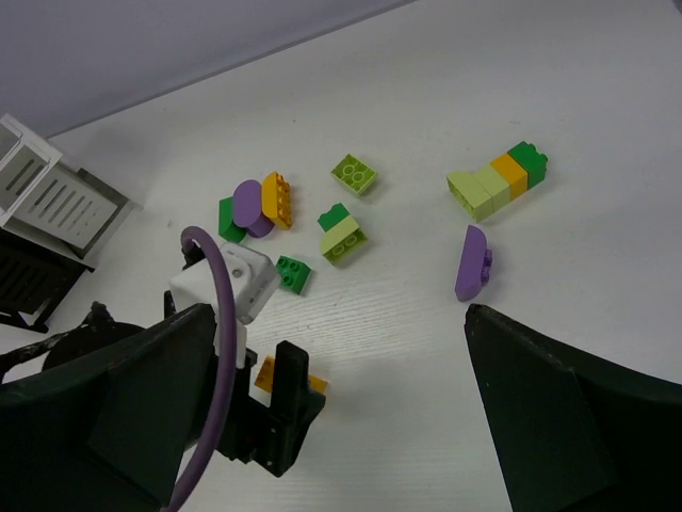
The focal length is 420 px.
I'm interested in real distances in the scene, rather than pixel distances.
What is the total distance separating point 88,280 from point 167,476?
1.802 ft

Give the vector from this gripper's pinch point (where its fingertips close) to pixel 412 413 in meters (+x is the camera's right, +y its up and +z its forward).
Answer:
(0.065, -0.116, 0.211)

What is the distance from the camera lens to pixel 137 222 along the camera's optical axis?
0.581 metres

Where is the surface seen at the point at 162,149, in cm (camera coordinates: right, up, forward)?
(-26.2, 15.6, 62.5)

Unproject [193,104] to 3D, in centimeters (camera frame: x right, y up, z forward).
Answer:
(-22.1, 23.1, 64.1)

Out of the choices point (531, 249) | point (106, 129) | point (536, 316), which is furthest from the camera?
point (106, 129)

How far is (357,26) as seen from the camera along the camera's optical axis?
0.577m

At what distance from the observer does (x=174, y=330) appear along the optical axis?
116mm

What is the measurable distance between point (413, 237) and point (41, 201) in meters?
0.436

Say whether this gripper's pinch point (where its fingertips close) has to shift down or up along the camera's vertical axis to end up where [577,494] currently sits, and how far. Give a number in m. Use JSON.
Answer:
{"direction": "down", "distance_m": 0.025}

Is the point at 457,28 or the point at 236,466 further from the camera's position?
the point at 457,28

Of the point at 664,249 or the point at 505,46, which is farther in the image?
the point at 505,46

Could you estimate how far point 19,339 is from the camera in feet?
1.885

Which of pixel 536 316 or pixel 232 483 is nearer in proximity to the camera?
pixel 536 316

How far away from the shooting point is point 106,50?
25.16 inches

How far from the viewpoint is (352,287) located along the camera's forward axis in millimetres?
427

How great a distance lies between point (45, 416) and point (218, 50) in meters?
0.690

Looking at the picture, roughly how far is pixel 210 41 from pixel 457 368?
58.3cm

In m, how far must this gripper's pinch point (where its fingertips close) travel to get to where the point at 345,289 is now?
0.280

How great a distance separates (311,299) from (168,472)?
32.6 cm

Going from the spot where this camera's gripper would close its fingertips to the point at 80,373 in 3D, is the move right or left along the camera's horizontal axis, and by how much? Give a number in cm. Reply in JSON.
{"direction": "left", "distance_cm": 5.2}

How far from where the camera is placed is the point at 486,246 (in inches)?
15.47

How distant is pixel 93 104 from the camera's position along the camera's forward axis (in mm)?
733

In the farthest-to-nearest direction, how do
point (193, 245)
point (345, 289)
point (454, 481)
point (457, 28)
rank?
point (457, 28), point (345, 289), point (454, 481), point (193, 245)

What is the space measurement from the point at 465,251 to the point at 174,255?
1.181 feet

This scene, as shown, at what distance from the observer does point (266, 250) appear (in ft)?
1.586

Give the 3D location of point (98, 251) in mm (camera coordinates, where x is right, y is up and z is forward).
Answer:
(-335, 5, 585)
